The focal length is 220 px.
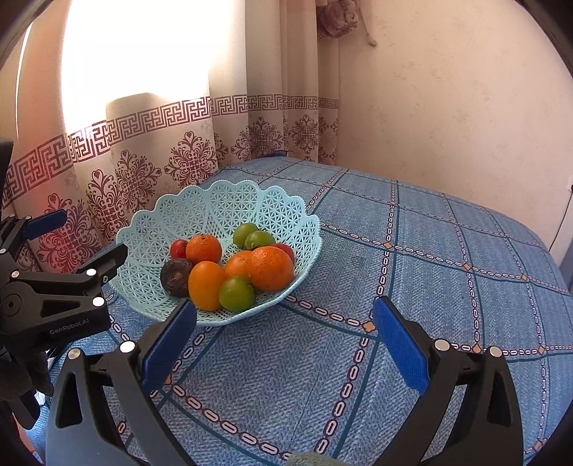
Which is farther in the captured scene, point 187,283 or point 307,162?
point 307,162

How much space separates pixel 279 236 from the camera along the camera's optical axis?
0.839ft

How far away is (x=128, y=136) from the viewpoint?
12.63 inches

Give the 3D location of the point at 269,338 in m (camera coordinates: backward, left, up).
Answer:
(-0.169, 0.012, -0.084)

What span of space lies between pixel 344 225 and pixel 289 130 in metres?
0.584

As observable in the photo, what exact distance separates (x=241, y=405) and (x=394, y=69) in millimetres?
1205

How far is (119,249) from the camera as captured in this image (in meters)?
0.132

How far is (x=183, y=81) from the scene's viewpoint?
0.332 meters

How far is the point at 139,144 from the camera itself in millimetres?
353

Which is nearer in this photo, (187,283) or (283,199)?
(187,283)

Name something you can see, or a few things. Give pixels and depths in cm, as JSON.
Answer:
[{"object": "patterned curtain", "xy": [186, 151], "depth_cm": 40.3}, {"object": "basket", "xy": [201, 212], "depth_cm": 28.0}]

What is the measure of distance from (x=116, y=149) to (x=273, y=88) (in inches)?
17.72

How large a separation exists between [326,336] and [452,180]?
3.573ft

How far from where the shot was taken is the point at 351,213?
0.324m

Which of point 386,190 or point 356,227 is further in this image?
point 386,190

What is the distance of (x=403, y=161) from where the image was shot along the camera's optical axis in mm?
932

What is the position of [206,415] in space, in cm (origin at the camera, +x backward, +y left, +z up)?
(-11.1, 5.6, -12.8)

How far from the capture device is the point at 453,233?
0.282 m
